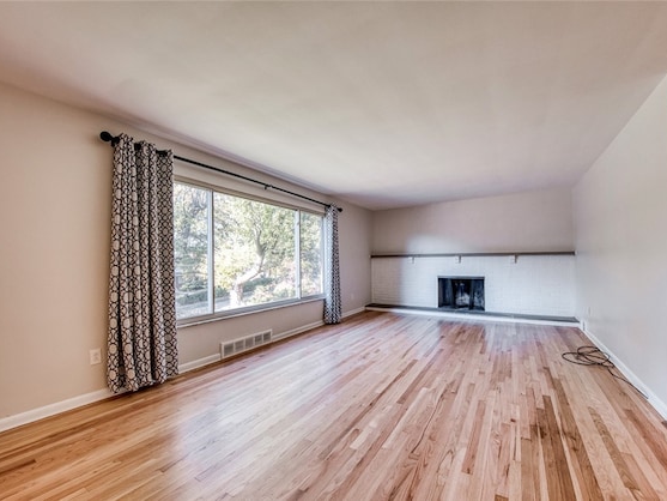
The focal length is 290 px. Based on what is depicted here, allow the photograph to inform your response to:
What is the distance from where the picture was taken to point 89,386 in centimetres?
242

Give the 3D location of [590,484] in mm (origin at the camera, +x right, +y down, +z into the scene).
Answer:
(1240, 1125, 1303)

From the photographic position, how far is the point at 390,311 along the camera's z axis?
19.9ft

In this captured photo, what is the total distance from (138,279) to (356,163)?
102 inches

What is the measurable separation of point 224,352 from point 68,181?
2.17 metres

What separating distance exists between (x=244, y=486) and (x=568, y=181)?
5633 mm

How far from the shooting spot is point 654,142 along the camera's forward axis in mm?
1961

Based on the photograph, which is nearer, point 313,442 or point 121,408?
point 313,442

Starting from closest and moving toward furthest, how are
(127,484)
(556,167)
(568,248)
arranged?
(127,484)
(556,167)
(568,248)

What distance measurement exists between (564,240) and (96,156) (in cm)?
652

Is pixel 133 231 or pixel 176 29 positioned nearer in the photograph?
pixel 176 29

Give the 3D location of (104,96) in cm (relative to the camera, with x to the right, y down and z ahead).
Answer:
(-167, -113, 221)

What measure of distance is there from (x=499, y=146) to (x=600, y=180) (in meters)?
1.40

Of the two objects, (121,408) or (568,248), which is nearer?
(121,408)

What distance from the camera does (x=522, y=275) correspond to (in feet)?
16.6

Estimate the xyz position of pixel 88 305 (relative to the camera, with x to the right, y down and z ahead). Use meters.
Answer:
(-1.96, 0.44, 2.43)

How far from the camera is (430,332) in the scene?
14.2ft

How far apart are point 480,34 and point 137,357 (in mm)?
3417

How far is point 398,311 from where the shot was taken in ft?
19.7

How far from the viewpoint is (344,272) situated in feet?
18.8

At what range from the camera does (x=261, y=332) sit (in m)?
3.89

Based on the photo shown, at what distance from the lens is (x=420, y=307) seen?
6.02 metres

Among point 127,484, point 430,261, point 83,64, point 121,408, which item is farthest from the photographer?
point 430,261
